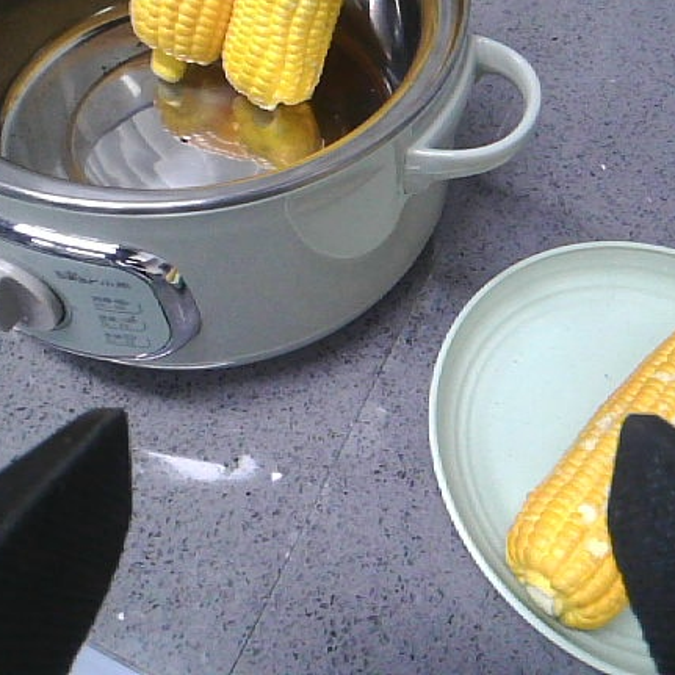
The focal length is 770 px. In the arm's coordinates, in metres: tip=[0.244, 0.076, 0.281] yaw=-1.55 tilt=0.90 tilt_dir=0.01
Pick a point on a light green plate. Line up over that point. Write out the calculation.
Light green plate: at (544, 342)
Where the gripper would land: (357, 628)
Error right in the picture ≈ 0.088 m
Error up in the picture ≈ 0.127 m
Picture right, in the arm's axes = (cos(yaw), sin(yaw)) = (cos(-1.55), sin(-1.55)) = (0.021, -1.000)
Picture up, in the arm's axes = (-sin(yaw), cos(yaw)) = (1.000, 0.021)
Move = error right × picture right + error up × picture up = 0.088 × (0.021, -1.000) + 0.127 × (1.000, 0.021) = (0.129, -0.085) m
Target = tip + move = (0.244, 0.076) + (0.129, -0.085) = (0.373, -0.009) m
Distance to move = √(0.129² + (-0.085)²) = 0.154 m
Lined up already (within 0.02 m)? 0.154 ≥ 0.02, so no
